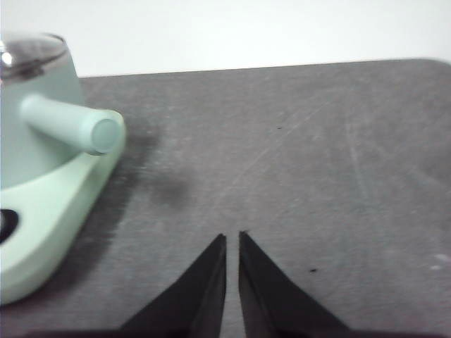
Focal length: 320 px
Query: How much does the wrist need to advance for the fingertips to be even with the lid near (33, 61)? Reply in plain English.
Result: 162 millimeters along the approach axis.
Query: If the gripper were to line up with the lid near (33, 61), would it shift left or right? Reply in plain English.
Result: Left, as far as I can tell.
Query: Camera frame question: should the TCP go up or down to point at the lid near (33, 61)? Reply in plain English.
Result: Direction: up.
